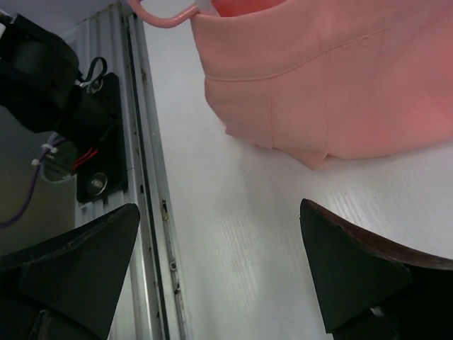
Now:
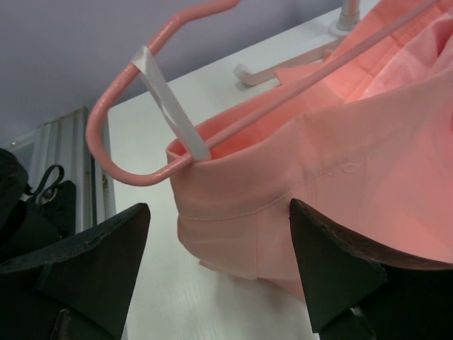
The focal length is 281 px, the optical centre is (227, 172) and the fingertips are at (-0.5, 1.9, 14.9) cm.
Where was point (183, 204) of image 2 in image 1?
[206, 63]
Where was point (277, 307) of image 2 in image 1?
[289, 173]
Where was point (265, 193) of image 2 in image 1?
[280, 59]
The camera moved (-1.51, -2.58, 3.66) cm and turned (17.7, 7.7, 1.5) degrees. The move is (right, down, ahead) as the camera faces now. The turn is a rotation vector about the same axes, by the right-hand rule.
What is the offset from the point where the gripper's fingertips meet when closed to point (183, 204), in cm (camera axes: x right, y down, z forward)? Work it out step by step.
Match in image 1: (206, 63)
Lens distortion: small
With the camera's turn undone = (206, 63) rotated by (-17.7, -7.7, -1.5) degrees = (168, 155)
Parallax in y = 155 − 204 = -49 px
Pixels from centre = 155 − 172 = -17 px
Depth = (focal length × move down − pixels from centre × move ahead) / parallax = (281 × (-2.58) − (-17) × 3.66) / (-49) = (-724.98 − (-62.22)) / (-49) = -662.76 / (-49) = 13.5 cm
Right of the camera = (x − centre x) × depth / focal length = (183 − 227) × 13.5 / 281 = -2.1 cm
Down from the camera = (y − centre y) × depth / focal length = (204 − 172) × 13.5 / 281 = 1.5 cm
From the fingertips = (right, down, depth) − fingertips = (-2.1, 1.5, 13.5) − (-0.5, 1.9, 14.9) = (-1.6, -0.4, -1.4) cm
Would closing now pinch that exact spot? maybe
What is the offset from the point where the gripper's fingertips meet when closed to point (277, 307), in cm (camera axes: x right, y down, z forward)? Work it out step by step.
Match in image 1: (289, 173)
Lens distortion: small
With the camera's turn undone = (289, 173) rotated by (-17.7, -7.7, -1.5) degrees = (253, 261)
Parallax in y = 261 − 307 = -46 px
Pixels from centre = 261 − 172 = 89 px
Depth = (focal length × move down − pixels from centre × move ahead) / parallax = (281 × (-2.58) − 89 × 3.66) / (-46) = (-724.98 − 325.74) / (-46) = -1050.72 / (-46) = 22.8 cm
Right of the camera ≈ 4.0 cm
Down from the camera ≈ 11.1 cm
From the fingertips = (right, down, depth) − fingertips = (4.0, 11.1, 22.8) − (-0.5, 1.9, 14.9) = (4.5, 9.2, 7.9) cm
Would closing now pinch that exact spot? no
